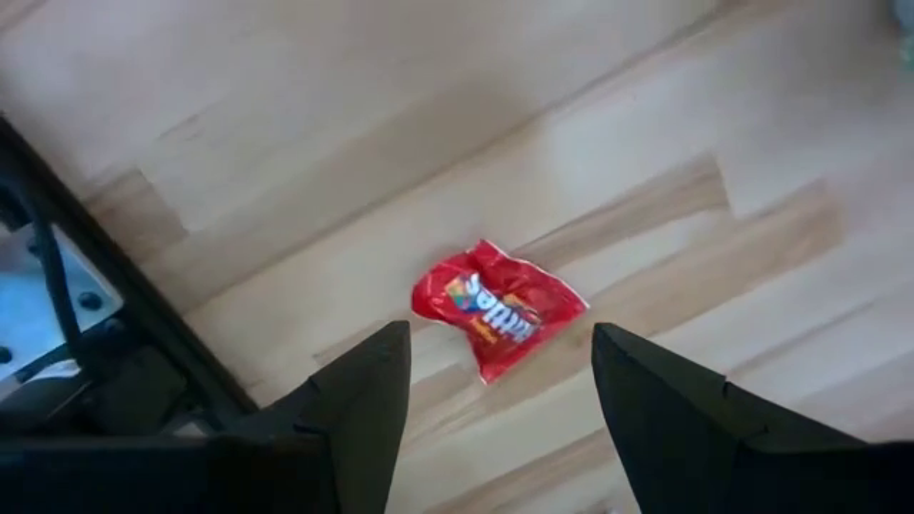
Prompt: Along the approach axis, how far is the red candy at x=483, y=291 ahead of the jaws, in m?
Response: 0.107

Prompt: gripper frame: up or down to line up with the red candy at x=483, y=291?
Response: down

